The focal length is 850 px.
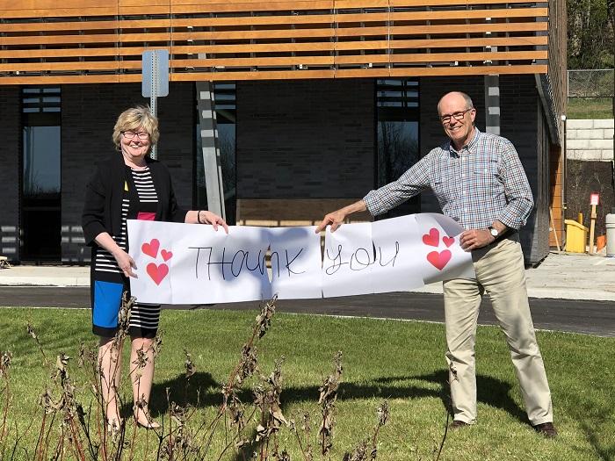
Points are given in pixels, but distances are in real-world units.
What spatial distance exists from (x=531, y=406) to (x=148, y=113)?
2.97 m

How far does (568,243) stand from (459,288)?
2708 cm

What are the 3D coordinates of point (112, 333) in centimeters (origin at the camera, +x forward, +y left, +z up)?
(499, 114, -60)

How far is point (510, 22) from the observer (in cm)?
1745

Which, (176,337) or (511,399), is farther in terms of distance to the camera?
(176,337)

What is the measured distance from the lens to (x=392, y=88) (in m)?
21.9

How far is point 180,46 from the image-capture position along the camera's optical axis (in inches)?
723

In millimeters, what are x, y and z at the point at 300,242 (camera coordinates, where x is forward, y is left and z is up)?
(5754, 50, -83)

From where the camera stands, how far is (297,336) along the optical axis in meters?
9.52

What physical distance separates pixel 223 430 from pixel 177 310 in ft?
22.8

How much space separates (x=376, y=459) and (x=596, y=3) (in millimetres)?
61397

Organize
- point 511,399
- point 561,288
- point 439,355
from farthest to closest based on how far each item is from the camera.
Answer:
point 561,288 → point 439,355 → point 511,399

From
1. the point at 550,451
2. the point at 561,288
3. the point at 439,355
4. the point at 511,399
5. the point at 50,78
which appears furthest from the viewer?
the point at 50,78

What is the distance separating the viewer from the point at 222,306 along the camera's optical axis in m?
13.5

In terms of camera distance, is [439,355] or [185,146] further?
[185,146]

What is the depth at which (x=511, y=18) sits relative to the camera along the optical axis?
1730 cm

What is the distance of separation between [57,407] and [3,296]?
519 inches

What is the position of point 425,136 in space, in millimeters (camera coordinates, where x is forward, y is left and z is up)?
(21672, -2997, 2385)

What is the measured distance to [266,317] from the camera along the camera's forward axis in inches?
103

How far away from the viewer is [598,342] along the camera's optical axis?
9336 mm

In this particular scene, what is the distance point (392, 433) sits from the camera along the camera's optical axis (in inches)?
210

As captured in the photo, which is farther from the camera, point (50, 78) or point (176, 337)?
point (50, 78)

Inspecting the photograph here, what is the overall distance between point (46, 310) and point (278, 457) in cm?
1032
